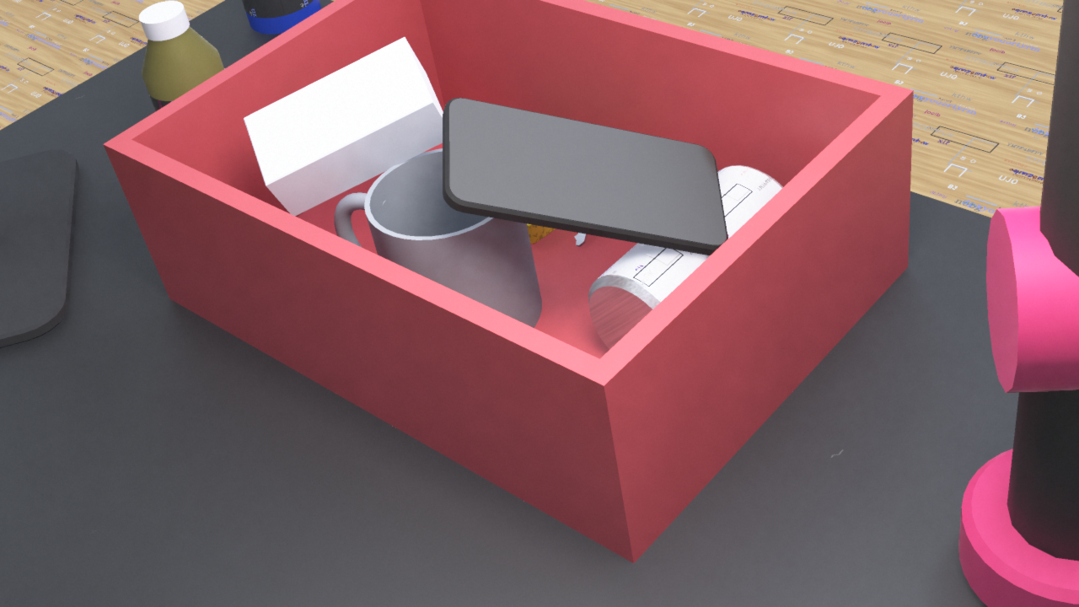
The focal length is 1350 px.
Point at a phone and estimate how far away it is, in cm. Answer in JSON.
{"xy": [581, 177], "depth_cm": 70.9}
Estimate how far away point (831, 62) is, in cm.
222.3
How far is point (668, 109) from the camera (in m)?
0.82
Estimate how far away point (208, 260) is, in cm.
78.7
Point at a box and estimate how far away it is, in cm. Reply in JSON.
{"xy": [346, 127], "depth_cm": 75.1}
